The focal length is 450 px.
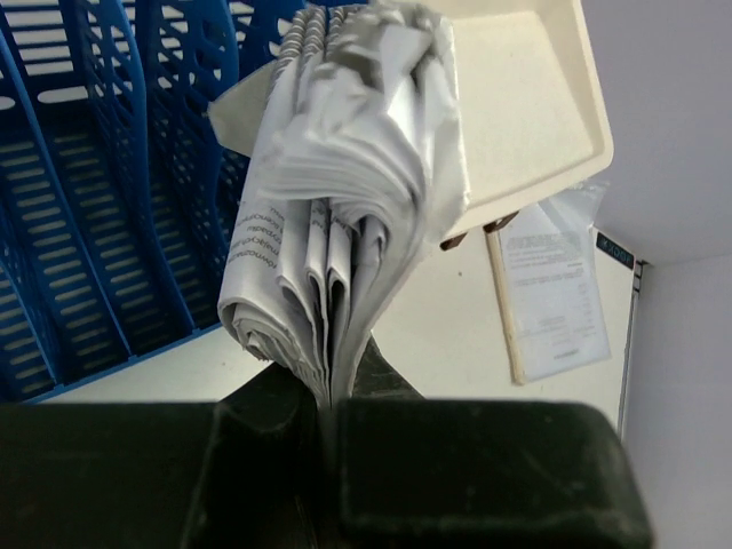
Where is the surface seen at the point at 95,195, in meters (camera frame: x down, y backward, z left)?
(-0.088, -0.466, 0.274)

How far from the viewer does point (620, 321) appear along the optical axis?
2.682ft

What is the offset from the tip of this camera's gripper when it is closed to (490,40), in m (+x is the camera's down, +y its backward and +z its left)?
(-0.242, -0.271, -0.131)

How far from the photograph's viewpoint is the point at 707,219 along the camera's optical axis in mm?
737

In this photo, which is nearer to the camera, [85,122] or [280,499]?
[280,499]

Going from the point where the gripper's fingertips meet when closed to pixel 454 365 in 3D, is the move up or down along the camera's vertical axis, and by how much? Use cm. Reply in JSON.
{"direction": "down", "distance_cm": 10.6}

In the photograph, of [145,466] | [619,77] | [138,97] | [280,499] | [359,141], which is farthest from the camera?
[619,77]

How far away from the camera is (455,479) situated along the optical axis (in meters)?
0.031

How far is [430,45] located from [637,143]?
2.205 ft

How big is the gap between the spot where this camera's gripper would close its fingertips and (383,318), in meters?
0.453

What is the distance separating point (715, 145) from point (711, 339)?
1.130 feet

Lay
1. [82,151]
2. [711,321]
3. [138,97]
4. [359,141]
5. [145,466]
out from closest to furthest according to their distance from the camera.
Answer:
[145,466] < [359,141] < [138,97] < [82,151] < [711,321]

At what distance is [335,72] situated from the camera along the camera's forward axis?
0.337ft

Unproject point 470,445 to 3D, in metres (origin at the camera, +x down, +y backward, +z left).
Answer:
(0.012, -0.032, -0.008)

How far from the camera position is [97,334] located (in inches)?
17.57

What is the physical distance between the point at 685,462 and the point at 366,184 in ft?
2.880

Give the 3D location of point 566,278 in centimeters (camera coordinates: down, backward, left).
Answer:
(-0.1, -76.5, -35.8)

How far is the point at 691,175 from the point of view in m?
0.662

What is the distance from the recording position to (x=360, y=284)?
0.097 meters

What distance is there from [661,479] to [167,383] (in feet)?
2.582

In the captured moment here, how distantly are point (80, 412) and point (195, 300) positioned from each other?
0.478 m

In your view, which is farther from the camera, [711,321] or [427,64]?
[711,321]

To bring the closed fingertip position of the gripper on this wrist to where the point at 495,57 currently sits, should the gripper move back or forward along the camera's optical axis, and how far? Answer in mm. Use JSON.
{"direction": "forward", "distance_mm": 271}

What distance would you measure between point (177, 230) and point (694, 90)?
63.5 cm

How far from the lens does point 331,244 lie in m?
0.097

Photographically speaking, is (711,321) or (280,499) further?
(711,321)

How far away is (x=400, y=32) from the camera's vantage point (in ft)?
0.347
